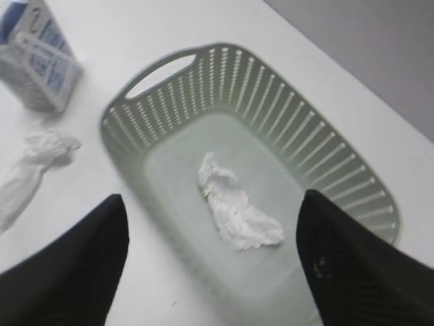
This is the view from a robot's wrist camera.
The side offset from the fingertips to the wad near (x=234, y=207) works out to 1.9 centimeters to the right.
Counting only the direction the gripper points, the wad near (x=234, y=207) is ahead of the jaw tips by 14.7 centimeters.
